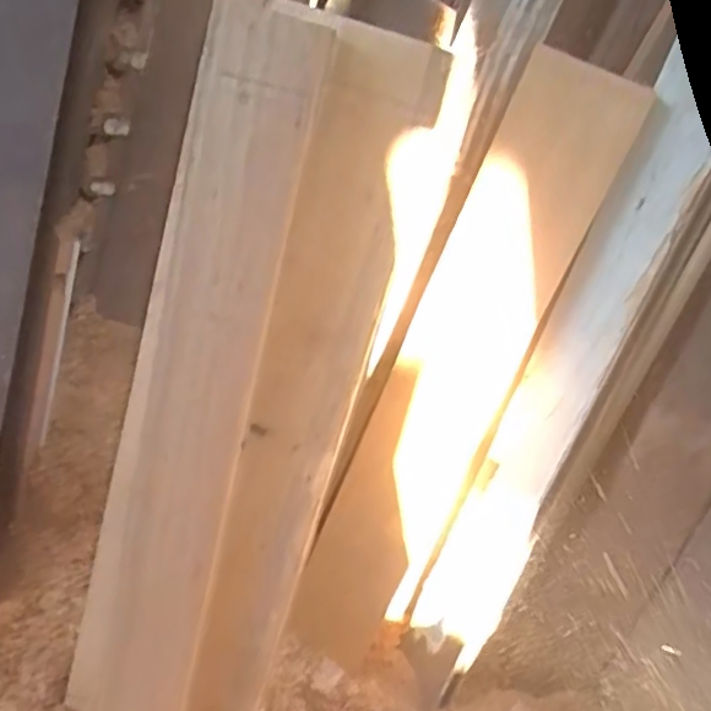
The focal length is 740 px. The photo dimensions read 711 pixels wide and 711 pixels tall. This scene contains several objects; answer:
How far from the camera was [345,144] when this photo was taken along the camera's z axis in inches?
23.60

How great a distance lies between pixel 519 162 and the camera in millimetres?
645

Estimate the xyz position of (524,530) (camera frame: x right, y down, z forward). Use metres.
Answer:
(0.180, 0.186, 0.790)

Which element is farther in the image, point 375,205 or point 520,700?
point 520,700

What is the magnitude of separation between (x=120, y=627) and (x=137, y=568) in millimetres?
78

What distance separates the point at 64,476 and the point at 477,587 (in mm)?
474

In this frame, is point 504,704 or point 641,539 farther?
point 504,704

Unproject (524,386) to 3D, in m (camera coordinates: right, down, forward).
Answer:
(0.168, 0.031, 0.741)

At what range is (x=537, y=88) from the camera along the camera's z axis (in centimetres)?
60.7

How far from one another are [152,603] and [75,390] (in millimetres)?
235

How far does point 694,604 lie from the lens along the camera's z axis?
0.803 metres

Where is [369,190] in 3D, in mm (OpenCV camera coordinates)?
(12, -137, 616)

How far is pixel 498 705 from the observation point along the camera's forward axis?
0.935 meters

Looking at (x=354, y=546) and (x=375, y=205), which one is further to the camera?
(x=354, y=546)

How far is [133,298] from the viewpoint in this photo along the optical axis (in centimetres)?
78.6

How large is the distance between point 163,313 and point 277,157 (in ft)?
0.553

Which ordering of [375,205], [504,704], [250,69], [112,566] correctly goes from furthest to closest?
[504,704]
[112,566]
[375,205]
[250,69]

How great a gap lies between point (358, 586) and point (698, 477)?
0.383m

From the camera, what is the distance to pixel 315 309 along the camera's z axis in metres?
0.661

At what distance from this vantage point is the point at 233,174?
589 mm

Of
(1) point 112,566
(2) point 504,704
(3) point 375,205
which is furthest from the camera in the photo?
(2) point 504,704

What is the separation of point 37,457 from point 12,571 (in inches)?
5.58

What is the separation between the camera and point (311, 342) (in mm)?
672
